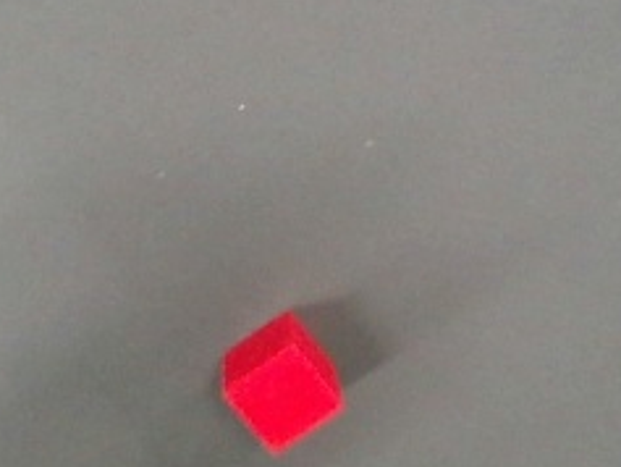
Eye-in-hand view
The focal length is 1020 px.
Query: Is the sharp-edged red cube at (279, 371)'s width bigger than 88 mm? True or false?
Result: False.
